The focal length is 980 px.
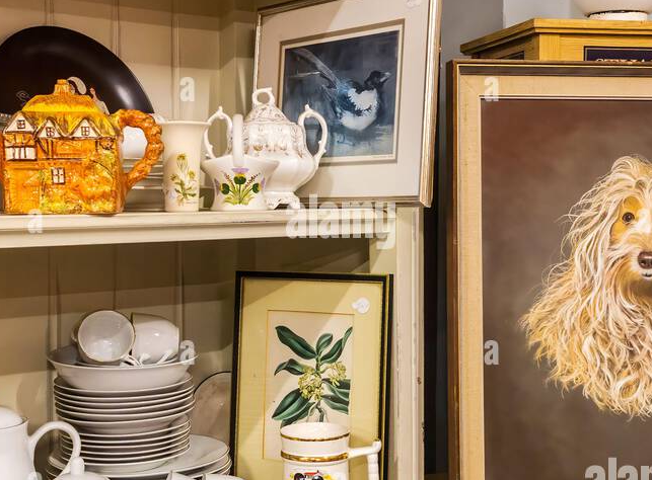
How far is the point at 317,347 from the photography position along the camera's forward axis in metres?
1.51

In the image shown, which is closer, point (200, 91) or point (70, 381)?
point (70, 381)

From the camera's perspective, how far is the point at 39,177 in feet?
3.87

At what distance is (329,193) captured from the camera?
5.03ft

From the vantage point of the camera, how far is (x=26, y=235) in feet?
3.68

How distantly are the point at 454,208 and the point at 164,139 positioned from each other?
432mm

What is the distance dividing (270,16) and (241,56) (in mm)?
114

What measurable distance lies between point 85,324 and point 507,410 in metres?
0.63

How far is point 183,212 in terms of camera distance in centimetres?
131

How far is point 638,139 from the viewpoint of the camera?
1477 millimetres

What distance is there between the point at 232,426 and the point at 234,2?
733 mm

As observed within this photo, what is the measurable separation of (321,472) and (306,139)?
0.52m

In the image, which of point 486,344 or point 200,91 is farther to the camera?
point 200,91

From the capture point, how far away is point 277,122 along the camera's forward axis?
4.70ft

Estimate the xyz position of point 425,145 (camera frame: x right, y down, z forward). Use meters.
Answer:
(0.14, -0.13, 1.39)

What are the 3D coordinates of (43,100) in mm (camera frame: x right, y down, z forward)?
(-344, -169, 1200)

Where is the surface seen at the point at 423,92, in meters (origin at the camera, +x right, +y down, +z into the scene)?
(0.14, -0.21, 1.39)

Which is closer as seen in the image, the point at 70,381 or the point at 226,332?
the point at 70,381

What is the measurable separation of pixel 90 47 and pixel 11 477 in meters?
0.69

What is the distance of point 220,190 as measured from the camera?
4.51ft

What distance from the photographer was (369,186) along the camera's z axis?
4.81 feet
